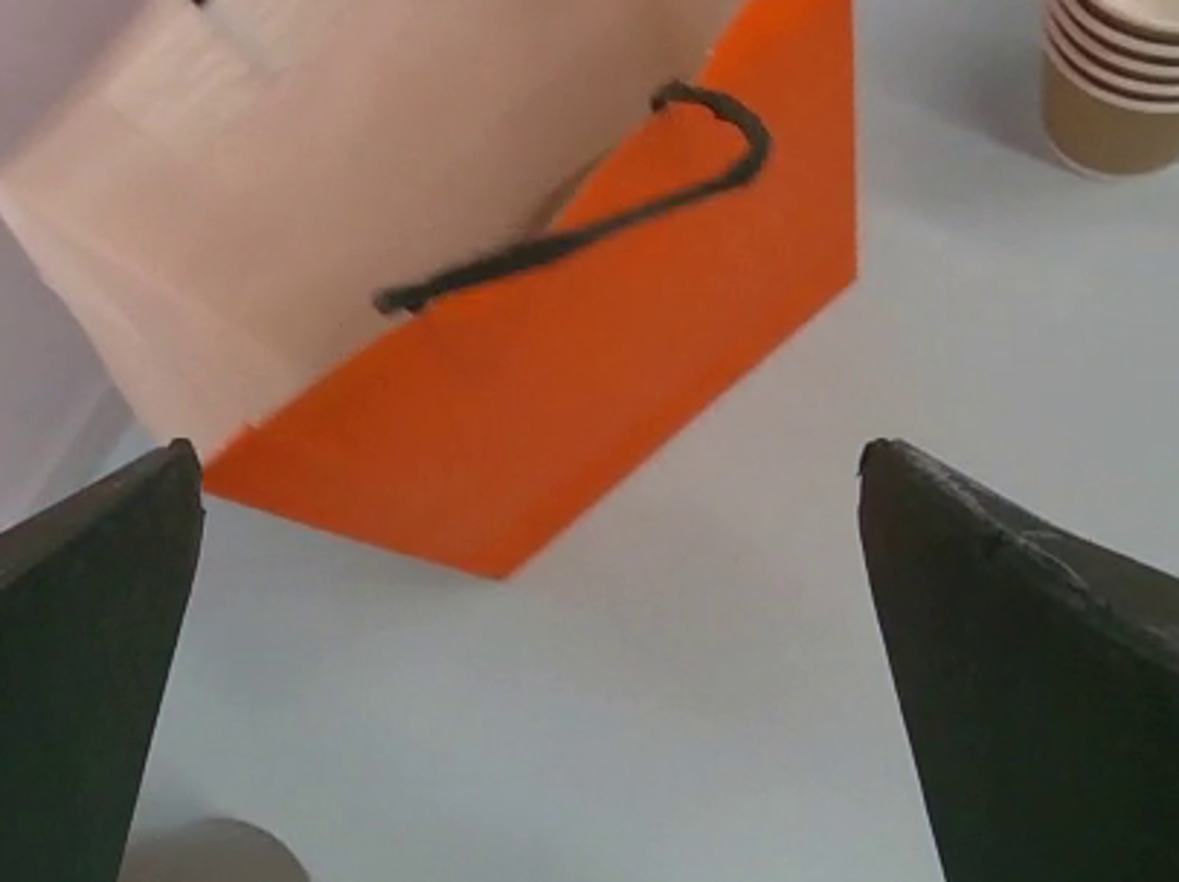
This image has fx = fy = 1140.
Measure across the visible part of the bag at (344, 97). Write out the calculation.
Physical size ≈ 22.5 cm
Opposite edges: (63, 105), (853, 85)
Apparent size = √((853 - 63)² + (105 - 85)²) = 790 px
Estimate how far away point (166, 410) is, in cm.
29.5
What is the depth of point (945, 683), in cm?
11.7
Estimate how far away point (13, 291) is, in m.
0.53
